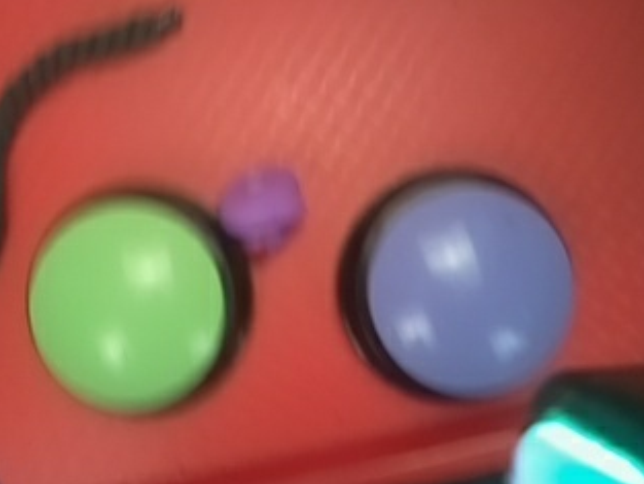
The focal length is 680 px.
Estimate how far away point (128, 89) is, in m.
0.272
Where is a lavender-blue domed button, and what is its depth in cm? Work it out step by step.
Location: (463, 270)
Endpoints: (464, 176), (464, 398)
Size in the image = 398 - 176 = 222 px
Real size ≈ 8.0 cm
Depth = focal length × real size / size in the image = 680 × 8.0 / 222 = 24.5 cm
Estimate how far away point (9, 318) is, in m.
0.271
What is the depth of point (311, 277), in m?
0.268
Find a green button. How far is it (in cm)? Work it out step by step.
Location: (124, 295)
Endpoints: (128, 196), (128, 412)
Size in the image = 412 - 196 = 216 px
Real size ≈ 7.7 cm
Depth = focal length × real size / size in the image = 680 × 7.7 / 216 = 24.2 cm
